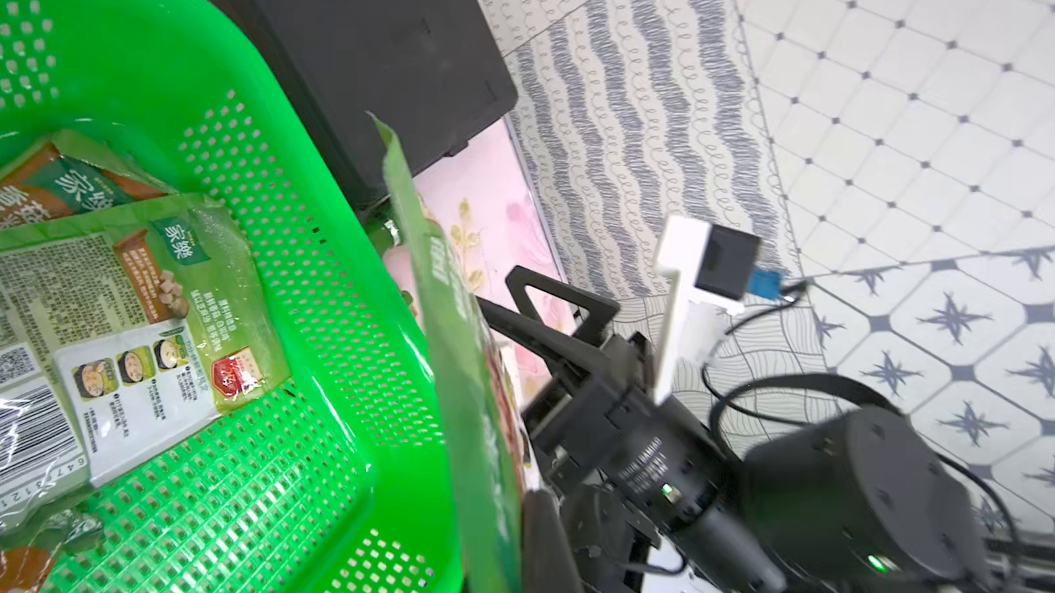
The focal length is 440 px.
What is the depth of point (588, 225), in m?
0.628
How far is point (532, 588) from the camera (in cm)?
6.8
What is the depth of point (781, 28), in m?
0.423
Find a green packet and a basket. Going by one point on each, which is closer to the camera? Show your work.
Green packet: pixel (84, 336), depth: about 21.4 cm
Basket: pixel (277, 559), depth: about 29.4 cm
Comparison: 21.4 < 29.4
Closer to the camera: green packet
